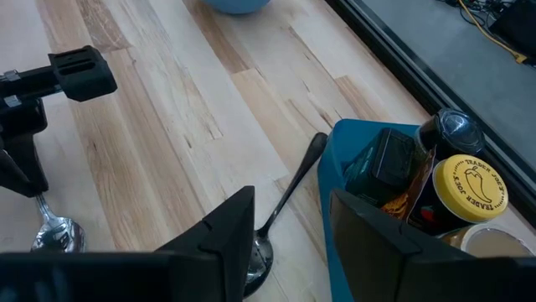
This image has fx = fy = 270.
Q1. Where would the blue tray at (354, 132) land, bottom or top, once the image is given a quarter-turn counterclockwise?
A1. top

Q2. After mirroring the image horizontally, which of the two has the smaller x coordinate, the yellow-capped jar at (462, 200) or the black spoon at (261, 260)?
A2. the yellow-capped jar

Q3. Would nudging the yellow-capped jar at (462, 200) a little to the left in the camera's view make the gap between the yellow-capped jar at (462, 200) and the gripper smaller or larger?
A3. smaller

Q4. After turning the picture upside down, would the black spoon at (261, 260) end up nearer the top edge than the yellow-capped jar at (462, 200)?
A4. yes

